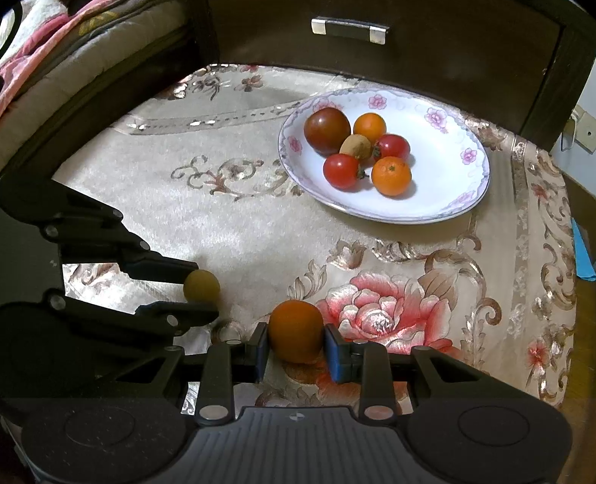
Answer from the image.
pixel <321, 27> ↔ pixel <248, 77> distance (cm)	13.3
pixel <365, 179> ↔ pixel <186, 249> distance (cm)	15.5
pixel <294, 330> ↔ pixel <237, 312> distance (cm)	7.1
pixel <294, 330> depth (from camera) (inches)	4.8
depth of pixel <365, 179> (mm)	224
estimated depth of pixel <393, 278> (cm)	18.2
